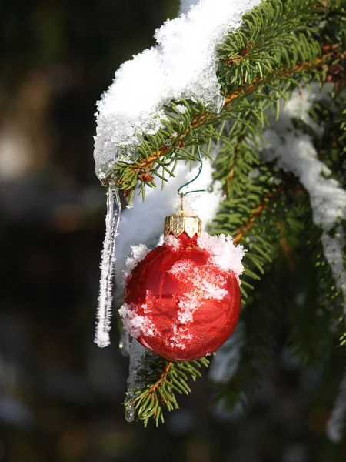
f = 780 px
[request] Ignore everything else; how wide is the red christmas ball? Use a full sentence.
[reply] In reality, the red christmas ball is 49mm wide.
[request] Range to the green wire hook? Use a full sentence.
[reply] From the viewpoint of this photo, the green wire hook is 353mm away.
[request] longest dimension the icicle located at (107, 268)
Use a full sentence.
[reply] The span of the icicle located at (107, 268) along its longest direction is 68mm.
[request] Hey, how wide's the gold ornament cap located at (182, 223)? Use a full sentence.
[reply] Measured across, the gold ornament cap located at (182, 223) comes to 16mm.
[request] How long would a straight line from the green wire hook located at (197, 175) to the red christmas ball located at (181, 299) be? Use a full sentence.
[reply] The vector from the green wire hook located at (197, 175) to the red christmas ball located at (181, 299) has a length of 61mm.
